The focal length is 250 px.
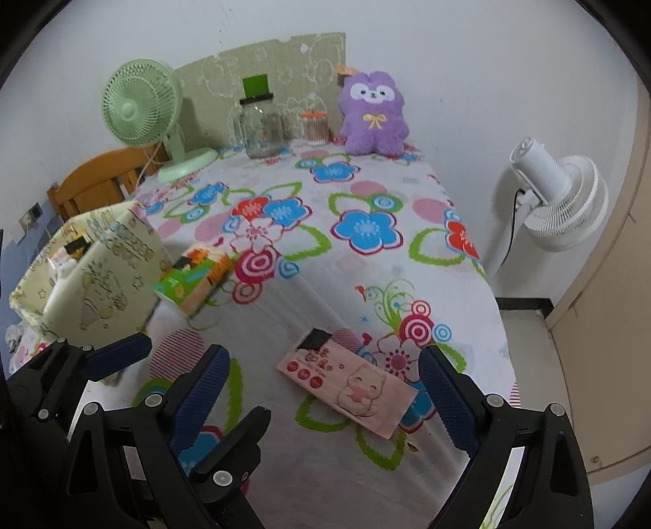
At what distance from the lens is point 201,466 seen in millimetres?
64

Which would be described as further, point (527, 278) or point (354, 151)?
point (527, 278)

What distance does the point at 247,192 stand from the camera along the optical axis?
0.368 meters

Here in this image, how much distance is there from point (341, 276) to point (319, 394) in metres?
0.113

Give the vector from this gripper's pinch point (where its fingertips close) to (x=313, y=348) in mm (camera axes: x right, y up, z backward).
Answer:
(-8, -13, -45)

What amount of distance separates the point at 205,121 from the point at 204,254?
0.552m

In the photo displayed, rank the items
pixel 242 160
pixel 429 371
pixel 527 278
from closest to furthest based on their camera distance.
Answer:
pixel 429 371 → pixel 242 160 → pixel 527 278

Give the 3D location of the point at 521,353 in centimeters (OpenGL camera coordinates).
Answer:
(88.3, -33.4, -82.2)

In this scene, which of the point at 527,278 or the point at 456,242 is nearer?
the point at 456,242

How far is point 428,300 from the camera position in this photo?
20.3 centimetres

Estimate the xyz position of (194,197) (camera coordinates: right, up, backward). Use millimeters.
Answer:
(-230, 146, -388)

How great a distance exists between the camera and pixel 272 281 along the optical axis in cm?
23.1

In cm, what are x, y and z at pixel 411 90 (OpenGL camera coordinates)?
(20.7, 44.2, -43.9)

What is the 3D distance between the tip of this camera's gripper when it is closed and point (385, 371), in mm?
54

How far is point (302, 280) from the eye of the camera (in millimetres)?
229

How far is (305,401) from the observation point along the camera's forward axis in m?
0.154

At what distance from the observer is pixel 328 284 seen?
22.3 cm

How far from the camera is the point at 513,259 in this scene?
76.7 centimetres

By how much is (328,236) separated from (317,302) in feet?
0.299

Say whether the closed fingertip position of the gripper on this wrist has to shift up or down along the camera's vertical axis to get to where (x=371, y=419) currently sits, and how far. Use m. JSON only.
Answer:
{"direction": "down", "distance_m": 0.050}

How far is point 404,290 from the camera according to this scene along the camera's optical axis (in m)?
0.212

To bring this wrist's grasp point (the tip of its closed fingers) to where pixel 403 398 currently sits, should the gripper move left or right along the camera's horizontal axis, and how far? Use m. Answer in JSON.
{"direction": "right", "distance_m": 0.050}

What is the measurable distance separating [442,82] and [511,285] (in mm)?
857

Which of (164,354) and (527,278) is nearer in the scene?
(164,354)

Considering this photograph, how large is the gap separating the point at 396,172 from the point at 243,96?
17.35 inches

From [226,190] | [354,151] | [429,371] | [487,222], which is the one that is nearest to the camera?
[429,371]

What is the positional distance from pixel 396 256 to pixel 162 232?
0.329 metres
